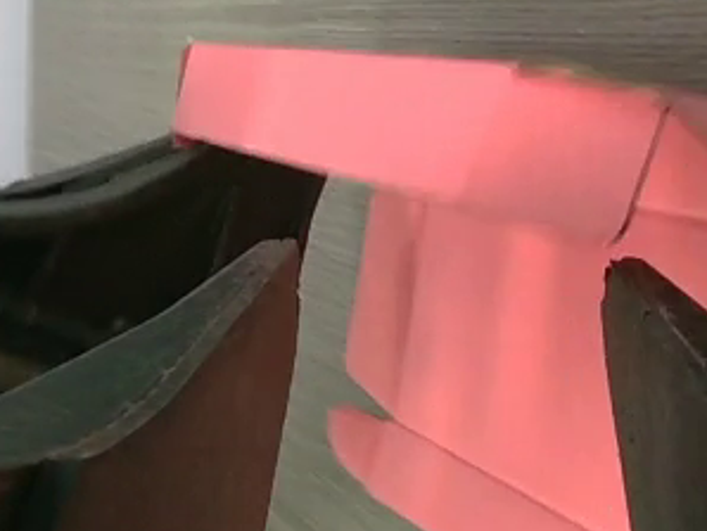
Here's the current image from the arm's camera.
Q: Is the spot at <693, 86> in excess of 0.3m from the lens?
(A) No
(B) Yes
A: A
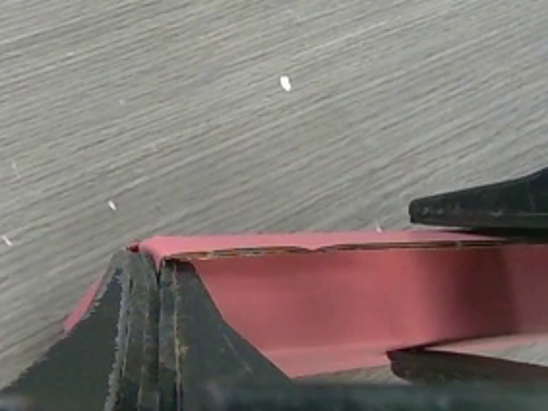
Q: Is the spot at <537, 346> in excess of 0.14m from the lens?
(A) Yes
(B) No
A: A
